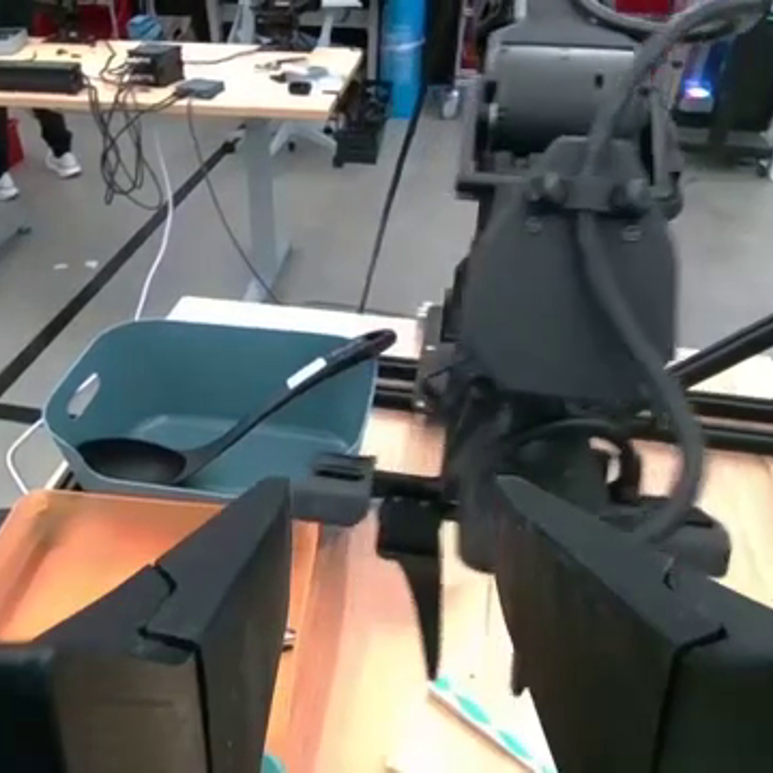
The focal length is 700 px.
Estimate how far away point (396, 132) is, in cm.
420.4
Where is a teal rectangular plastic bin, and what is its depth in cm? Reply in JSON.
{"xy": [168, 376], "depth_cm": 72.6}
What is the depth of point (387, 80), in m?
4.166
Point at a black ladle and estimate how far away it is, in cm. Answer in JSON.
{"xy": [121, 458], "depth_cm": 65.2}
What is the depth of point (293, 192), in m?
3.489
